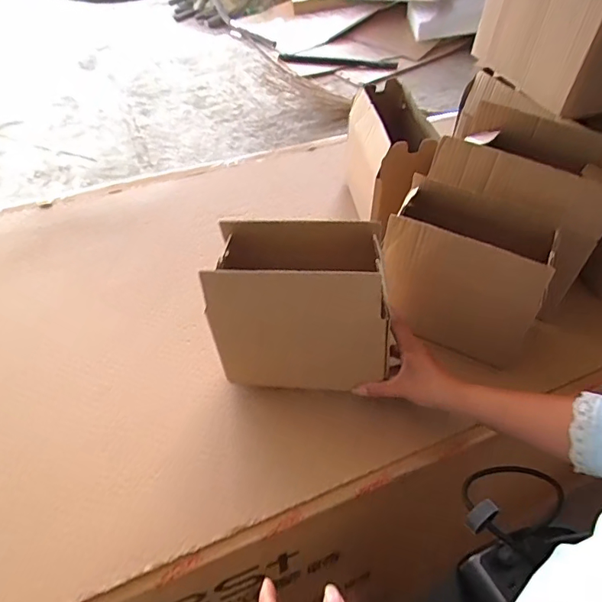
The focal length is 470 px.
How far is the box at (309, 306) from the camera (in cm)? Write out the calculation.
Opposite edges: (204, 310), (389, 310)
Physical size: about 21.7 cm
Apparent size = 389 - 204 = 185 px
Depth = focal length * physical size / apparent size = 470 * 21.7 / 185 = 55.1 cm
